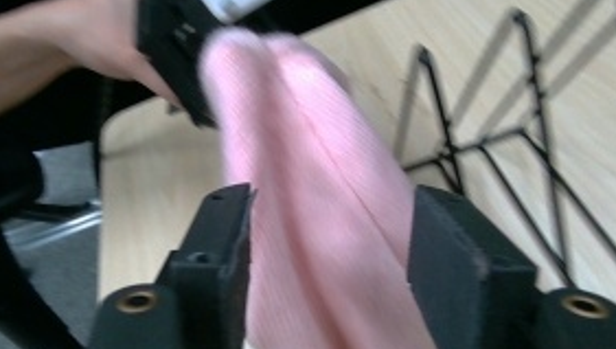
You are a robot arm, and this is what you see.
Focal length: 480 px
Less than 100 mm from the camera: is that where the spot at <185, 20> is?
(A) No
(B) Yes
A
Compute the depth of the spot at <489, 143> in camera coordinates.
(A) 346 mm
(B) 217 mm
A
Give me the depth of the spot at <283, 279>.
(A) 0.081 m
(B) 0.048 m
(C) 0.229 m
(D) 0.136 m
D
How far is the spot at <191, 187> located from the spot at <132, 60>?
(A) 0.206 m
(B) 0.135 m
B
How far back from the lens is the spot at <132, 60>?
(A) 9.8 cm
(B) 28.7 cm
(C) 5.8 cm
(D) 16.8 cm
B
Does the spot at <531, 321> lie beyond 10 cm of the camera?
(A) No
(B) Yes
A
